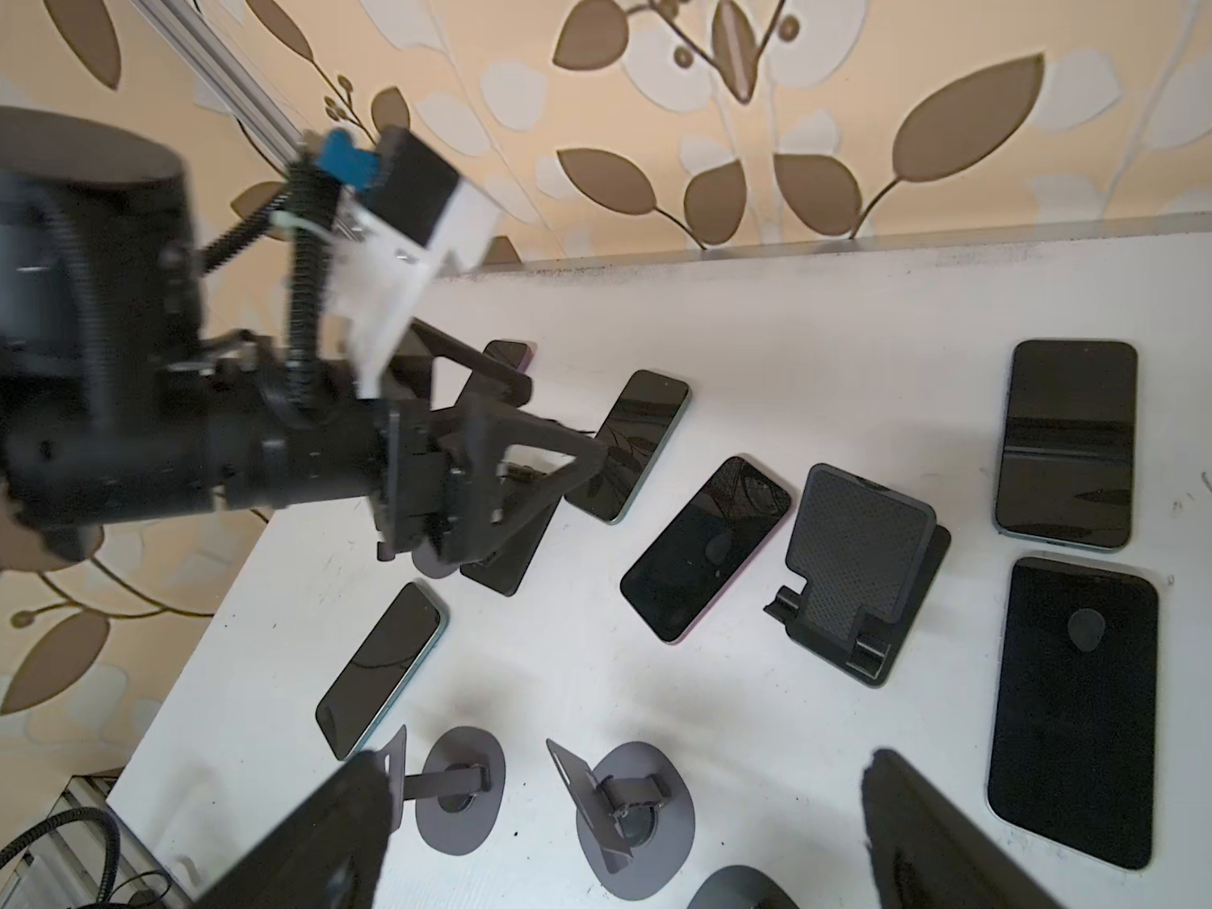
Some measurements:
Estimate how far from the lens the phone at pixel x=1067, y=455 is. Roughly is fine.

approx. 36 centimetres

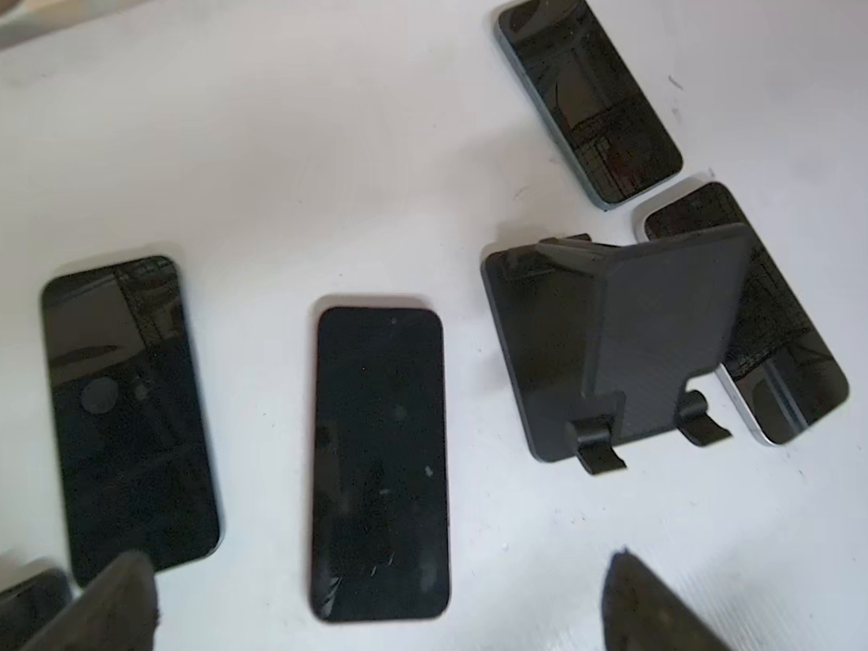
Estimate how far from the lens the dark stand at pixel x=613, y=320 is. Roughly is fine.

approx. 21 centimetres

